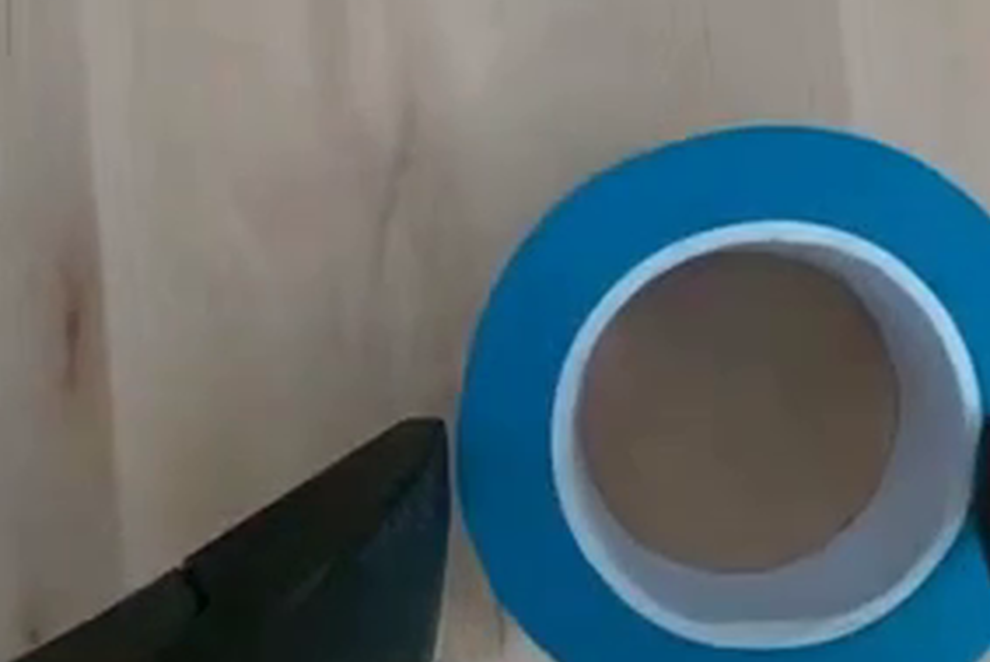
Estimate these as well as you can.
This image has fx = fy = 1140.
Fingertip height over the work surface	1.8 cm
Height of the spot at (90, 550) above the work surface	0.0 cm
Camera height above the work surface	12.7 cm
